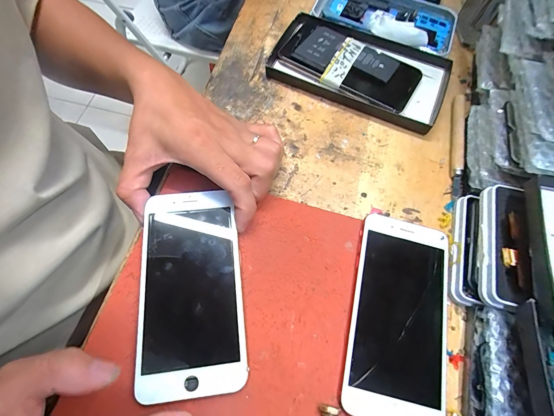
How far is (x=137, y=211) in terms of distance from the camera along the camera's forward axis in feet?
0.83

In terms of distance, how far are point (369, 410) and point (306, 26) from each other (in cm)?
38.8

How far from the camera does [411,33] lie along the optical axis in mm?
325

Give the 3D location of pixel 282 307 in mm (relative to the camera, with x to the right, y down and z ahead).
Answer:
(5, 80, 242)

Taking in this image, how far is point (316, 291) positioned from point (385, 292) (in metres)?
0.06

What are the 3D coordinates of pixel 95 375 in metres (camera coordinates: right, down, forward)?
(-0.110, 0.101, 0.182)

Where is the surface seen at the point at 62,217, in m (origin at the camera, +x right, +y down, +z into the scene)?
(-0.204, 0.009, 0.286)

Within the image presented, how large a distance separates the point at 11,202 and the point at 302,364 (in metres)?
0.26

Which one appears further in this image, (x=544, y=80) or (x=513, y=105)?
(x=513, y=105)

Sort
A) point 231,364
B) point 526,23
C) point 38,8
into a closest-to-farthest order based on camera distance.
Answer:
point 231,364 < point 526,23 < point 38,8

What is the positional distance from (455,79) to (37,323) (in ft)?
1.63

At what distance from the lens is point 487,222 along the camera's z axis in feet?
0.81

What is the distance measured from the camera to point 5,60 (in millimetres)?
236

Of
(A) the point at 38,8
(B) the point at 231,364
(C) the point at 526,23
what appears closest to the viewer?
(B) the point at 231,364

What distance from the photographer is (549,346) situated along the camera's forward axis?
0.19 metres

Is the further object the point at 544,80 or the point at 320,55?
the point at 320,55

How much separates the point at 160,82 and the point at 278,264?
0.19 meters

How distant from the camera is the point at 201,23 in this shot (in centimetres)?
66.5

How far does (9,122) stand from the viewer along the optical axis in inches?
9.40

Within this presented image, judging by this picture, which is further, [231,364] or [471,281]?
[471,281]

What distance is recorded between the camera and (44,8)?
30.4 centimetres

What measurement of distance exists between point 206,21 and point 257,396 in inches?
28.30

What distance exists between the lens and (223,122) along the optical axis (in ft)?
0.86
